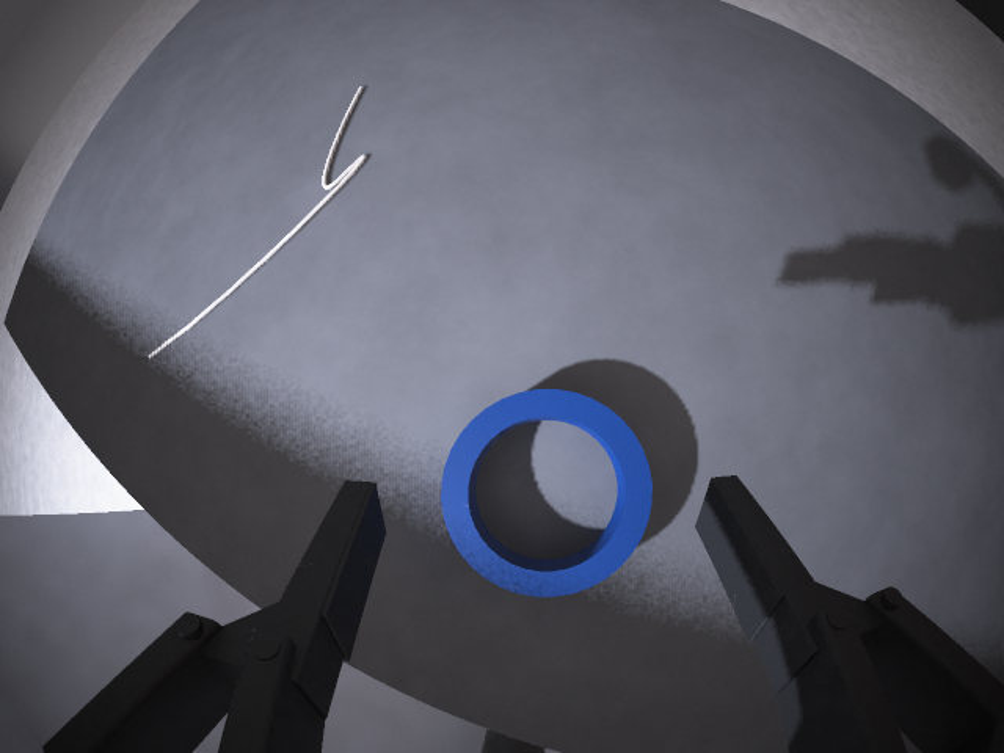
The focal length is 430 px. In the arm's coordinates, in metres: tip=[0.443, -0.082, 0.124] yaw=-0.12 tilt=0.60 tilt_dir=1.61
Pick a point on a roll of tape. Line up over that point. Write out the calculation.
Roll of tape: at (568, 567)
Spot straight below the gripper: (547, 476)
Gap right in the picture ≈ 0.010 m
Gap up in the picture ≈ -0.043 m
Picture right, in the arm's axes = (cos(yaw), sin(yaw)) = (cos(-0.12), sin(-0.12)) = (0.993, -0.120)
Picture up, in the arm's axes = (-sin(yaw), cos(yaw)) = (0.120, 0.993)
Move = gap right × picture right + gap up × picture up = 0.010 × (0.993, -0.120) + (-0.043) × (0.120, 0.993) = (0.005, -0.044) m
Target = tip + move = (0.443, -0.082) + (0.005, -0.044) = (0.448, -0.126) m
Length of the move = √(0.005² + (-0.044)²) = 0.044 m
Already lined up (within 0.02 m)? 0.044 ≥ 0.02, so no
